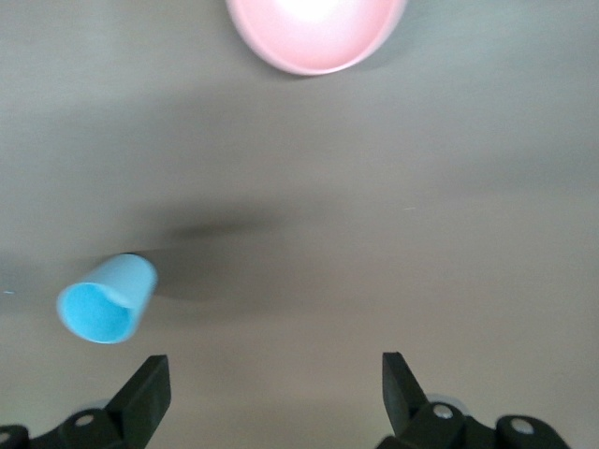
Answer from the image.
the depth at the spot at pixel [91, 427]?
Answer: The spot at pixel [91, 427] sits about 9.9cm away.
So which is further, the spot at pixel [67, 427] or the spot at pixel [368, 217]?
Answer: The spot at pixel [368, 217] is further away.
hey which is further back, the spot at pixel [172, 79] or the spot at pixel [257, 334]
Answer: Farther: the spot at pixel [257, 334]
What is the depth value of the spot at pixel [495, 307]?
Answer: 44.8cm or so.
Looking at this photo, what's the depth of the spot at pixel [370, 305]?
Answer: About 45.4cm.
